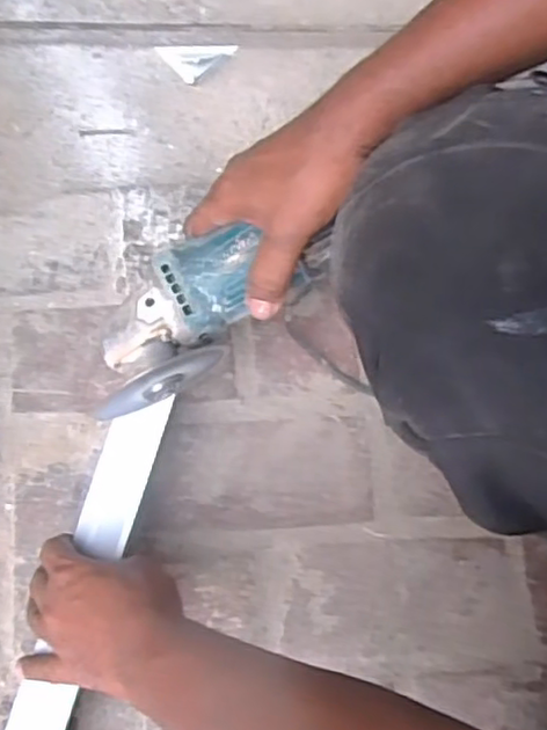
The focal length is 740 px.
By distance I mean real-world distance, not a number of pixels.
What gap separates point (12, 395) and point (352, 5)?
521 mm

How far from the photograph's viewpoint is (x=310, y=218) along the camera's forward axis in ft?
1.479

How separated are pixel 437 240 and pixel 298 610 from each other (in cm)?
42.1

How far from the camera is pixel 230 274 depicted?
480 mm

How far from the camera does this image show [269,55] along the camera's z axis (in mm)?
742

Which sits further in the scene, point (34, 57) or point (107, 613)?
point (34, 57)

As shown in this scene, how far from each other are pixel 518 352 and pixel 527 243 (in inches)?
1.50

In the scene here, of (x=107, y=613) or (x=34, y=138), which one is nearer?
(x=107, y=613)

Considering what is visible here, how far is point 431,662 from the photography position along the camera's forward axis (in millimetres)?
614

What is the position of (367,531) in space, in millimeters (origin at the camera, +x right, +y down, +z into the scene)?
(75, 137, 628)

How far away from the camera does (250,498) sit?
624 mm

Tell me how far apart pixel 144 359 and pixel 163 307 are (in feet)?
0.125

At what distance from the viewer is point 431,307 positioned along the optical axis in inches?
10.63

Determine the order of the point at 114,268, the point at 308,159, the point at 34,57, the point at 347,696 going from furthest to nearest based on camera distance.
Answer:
the point at 34,57 > the point at 114,268 > the point at 308,159 > the point at 347,696

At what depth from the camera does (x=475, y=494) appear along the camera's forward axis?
12.23 inches

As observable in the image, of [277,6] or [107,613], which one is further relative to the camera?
[277,6]

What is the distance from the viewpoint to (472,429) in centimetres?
29.0

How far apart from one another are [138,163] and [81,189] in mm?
61

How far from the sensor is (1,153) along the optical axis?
0.688m

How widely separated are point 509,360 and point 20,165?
0.563 metres

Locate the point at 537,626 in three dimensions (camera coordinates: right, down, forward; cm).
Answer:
(20.7, 20.9, 62.7)

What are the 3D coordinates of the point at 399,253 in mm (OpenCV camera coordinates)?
(44, -41, 273)

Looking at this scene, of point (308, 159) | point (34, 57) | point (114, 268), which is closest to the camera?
point (308, 159)
